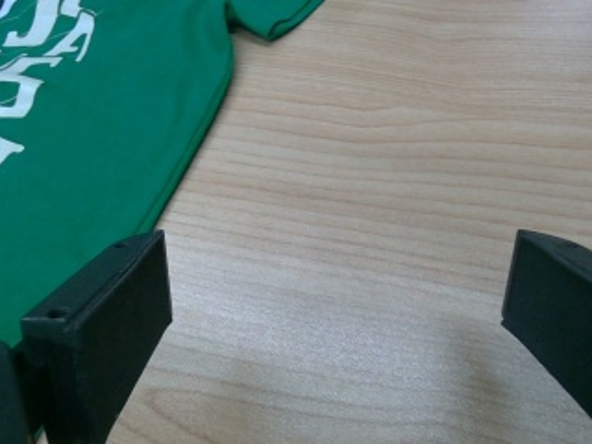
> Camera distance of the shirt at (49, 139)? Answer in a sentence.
Its depth is about 18.3 cm.
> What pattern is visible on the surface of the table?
The table surface displays a light wood-grain pattern.
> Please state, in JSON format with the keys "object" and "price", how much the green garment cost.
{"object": "green garment", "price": "cannot be determined from the photo"}
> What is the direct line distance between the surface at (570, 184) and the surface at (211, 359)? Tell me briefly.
About 13.6 cm apart.
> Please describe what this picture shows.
The picture shows a green garment with white printing lying on a light wooden surface, with the two dark jaws of a gripper visible at the left and right edges.
